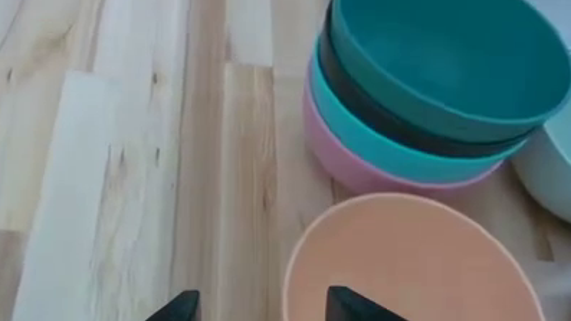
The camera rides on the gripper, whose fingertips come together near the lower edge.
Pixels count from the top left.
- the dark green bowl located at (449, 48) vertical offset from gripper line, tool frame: 64 millimetres up.
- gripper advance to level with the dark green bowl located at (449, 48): 275 millimetres.
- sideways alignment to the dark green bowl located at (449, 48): 162 millimetres right.
